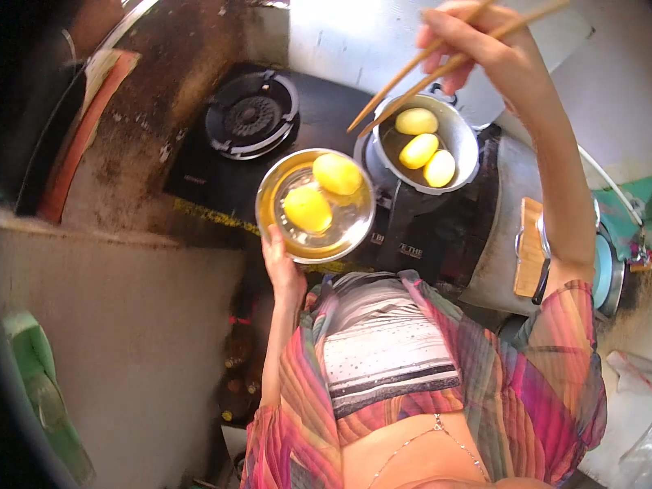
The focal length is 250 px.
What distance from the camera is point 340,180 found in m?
0.39

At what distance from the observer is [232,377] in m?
1.07

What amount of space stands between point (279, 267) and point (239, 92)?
1.785ft

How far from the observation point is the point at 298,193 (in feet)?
1.23

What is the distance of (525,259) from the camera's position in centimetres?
52.3

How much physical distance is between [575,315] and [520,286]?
0.46 metres

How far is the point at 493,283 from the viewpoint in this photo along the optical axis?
0.53 meters

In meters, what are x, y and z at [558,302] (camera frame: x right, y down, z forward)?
(0.243, 0.062, 0.173)

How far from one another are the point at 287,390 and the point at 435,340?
0.16 meters

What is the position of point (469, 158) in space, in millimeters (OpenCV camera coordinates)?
(290, -181, 430)

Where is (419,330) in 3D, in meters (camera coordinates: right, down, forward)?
(0.094, 0.088, 0.231)

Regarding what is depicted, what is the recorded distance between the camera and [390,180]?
517 millimetres

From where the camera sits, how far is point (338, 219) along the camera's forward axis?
43.8cm

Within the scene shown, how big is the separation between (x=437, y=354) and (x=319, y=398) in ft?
0.39

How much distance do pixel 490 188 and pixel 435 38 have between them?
57.0 cm

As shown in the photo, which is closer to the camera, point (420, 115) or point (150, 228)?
point (420, 115)

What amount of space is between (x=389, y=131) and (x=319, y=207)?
0.879 ft

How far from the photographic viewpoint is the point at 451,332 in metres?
0.22

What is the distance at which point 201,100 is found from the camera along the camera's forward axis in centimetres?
58.3
